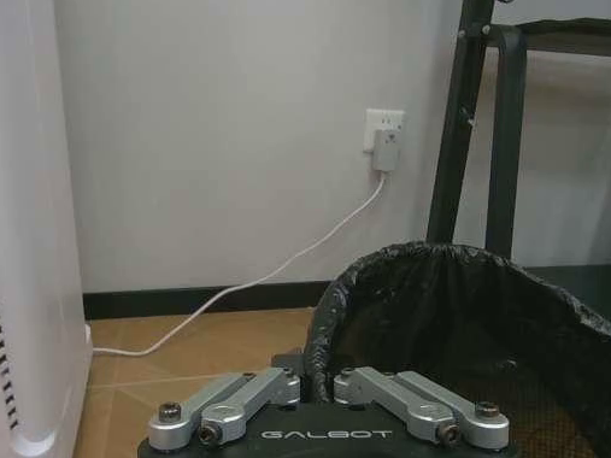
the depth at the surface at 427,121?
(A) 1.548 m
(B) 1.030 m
B

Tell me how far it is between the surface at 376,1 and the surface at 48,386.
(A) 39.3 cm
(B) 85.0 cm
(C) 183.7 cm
B

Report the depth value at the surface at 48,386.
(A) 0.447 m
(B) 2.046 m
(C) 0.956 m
A

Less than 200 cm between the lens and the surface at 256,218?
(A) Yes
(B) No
A

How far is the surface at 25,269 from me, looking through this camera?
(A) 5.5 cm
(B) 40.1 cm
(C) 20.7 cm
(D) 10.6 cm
B

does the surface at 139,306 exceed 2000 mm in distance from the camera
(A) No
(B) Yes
A

